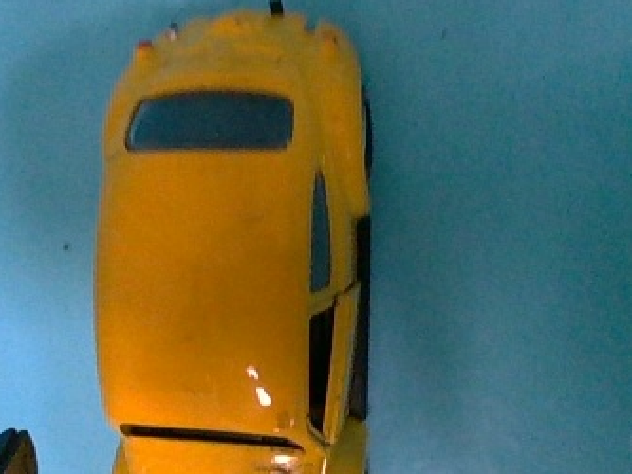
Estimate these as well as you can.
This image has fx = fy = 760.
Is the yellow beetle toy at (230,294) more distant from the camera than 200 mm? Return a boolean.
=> False
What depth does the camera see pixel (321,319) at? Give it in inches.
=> 4.6 in.
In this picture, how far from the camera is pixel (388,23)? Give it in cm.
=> 14.5 cm.
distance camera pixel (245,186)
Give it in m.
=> 0.111 m.
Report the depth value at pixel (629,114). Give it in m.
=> 0.140 m.
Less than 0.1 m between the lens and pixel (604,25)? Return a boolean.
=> False
